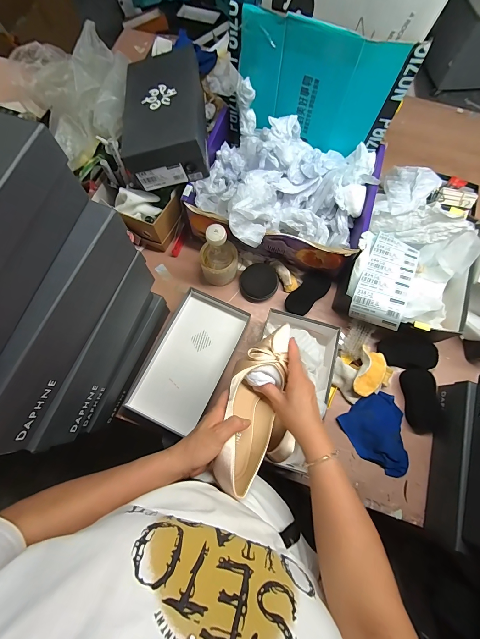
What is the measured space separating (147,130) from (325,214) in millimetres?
421

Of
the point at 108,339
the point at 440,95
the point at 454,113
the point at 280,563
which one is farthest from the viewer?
the point at 440,95

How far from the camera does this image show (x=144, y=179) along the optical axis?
2.017 ft

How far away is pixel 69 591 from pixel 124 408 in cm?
45.7

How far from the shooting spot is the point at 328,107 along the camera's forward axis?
1.995ft

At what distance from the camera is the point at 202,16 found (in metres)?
2.033

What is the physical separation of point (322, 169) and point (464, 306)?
0.428m

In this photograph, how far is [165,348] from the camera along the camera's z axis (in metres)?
0.668

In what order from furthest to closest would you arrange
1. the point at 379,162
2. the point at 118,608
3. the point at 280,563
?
1. the point at 379,162
2. the point at 280,563
3. the point at 118,608

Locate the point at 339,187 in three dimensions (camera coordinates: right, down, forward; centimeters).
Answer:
(21.7, -28.9, 62.5)

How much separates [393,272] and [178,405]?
55.6 cm

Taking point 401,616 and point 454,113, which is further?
point 454,113

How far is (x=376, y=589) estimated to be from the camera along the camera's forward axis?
0.982 feet

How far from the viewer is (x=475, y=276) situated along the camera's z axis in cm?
62.1

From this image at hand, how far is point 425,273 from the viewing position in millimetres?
685

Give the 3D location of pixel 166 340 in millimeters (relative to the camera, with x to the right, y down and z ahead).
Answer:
(-173, 49, 673)

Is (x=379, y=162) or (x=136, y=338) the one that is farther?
(x=379, y=162)

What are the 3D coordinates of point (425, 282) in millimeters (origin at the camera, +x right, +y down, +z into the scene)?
(436, -87, 674)

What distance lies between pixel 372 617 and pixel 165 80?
92.9cm

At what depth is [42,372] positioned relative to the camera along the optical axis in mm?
332

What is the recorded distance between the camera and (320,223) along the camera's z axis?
64.1 centimetres

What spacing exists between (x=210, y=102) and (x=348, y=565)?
0.999 m
